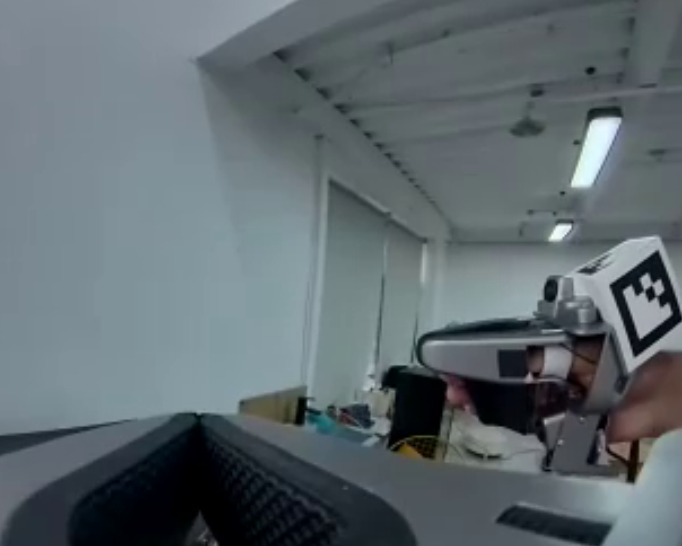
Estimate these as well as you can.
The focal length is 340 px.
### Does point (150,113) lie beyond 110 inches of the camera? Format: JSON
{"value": false}

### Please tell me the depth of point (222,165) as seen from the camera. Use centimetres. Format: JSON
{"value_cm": 153.4}

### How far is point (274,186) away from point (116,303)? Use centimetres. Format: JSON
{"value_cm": 116.6}

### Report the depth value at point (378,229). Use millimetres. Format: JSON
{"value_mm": 3672}

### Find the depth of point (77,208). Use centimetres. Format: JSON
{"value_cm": 89.5}

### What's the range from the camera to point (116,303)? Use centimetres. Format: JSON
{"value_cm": 105.2}

